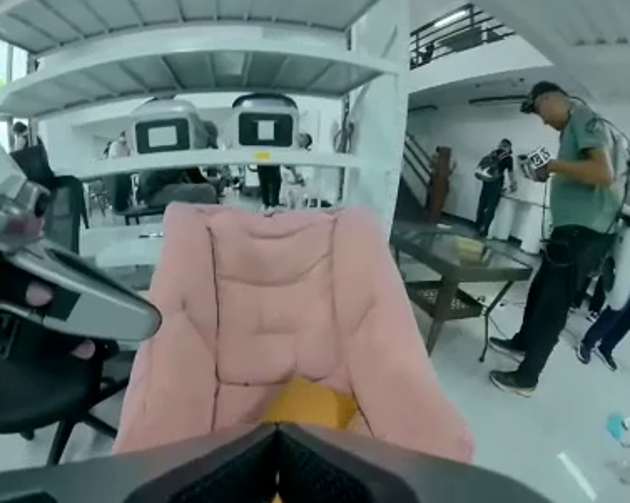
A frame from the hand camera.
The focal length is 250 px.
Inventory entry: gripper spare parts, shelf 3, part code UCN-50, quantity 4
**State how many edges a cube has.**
A cube has twelve edges.

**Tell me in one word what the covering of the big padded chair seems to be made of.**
Fabric

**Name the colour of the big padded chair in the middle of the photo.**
Light pink

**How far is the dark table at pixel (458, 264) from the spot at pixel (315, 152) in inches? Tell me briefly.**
About 29.9 inches apart.

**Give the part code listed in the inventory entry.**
The part code is UCN-50.

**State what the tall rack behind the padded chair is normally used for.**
Storing things on shelves

